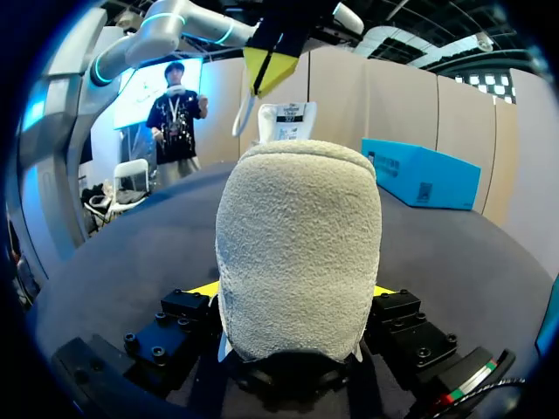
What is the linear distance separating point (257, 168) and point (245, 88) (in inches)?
80.78

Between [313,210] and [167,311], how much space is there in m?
0.081

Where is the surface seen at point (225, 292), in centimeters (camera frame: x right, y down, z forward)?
(-2.6, 3.1, 6.4)

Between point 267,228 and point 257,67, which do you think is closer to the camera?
point 267,228

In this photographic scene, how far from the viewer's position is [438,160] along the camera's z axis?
1.027 ft

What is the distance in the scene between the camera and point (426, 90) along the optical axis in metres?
1.187

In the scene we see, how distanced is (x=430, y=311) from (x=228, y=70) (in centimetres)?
225.5

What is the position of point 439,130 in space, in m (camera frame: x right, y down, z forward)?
(1.559, -0.889, 1.313)

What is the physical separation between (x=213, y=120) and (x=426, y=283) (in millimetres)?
2087

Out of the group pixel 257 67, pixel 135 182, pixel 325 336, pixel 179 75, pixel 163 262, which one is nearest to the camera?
pixel 325 336

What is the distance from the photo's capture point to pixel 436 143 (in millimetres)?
1396

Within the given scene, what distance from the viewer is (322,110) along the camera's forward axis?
146.2 cm

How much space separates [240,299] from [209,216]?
0.825 ft

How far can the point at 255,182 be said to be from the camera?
0.207ft

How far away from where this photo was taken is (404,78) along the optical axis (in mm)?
1228

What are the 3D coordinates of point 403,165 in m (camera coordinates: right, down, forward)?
(0.274, -0.121, 0.378)

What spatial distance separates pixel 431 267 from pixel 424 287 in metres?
0.044

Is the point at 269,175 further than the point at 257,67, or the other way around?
the point at 257,67

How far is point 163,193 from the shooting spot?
0.393m

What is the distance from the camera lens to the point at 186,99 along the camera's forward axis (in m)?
1.100

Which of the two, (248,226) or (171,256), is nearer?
(248,226)

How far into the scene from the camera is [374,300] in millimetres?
78

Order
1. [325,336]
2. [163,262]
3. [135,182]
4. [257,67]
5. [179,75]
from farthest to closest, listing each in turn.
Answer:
[135,182] → [179,75] → [163,262] → [257,67] → [325,336]
